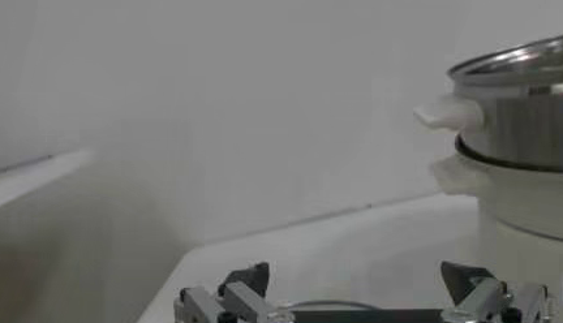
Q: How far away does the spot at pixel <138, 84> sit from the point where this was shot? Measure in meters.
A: The spot at pixel <138, 84> sits about 0.697 m away.
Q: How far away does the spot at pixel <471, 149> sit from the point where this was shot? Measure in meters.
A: The spot at pixel <471, 149> sits about 0.361 m away.
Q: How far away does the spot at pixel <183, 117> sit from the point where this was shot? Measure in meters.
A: The spot at pixel <183, 117> sits about 0.704 m away.
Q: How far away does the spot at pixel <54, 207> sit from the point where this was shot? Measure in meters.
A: The spot at pixel <54, 207> sits about 0.765 m away.
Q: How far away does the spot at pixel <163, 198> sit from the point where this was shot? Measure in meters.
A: The spot at pixel <163, 198> sits about 0.743 m away.
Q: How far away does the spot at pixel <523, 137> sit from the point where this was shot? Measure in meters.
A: The spot at pixel <523, 137> sits about 0.290 m away.
